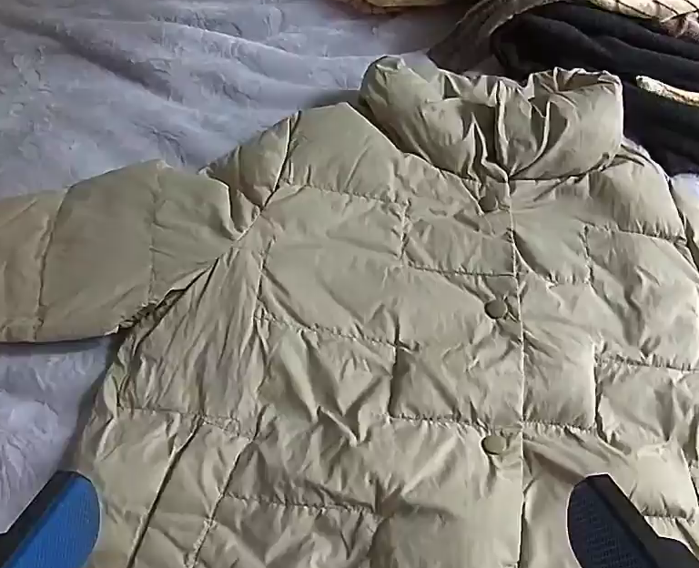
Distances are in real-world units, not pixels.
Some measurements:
measured distance point 621,263 to point 452,50: 12.1 inches
beige quilted puffer jacket (x, y): 415,421
point 501,86 / point 20,322 distance: 16.7 inches
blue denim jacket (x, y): not in the image
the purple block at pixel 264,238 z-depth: purple block not found
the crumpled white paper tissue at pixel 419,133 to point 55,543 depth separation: no crumpled white paper tissue in this image
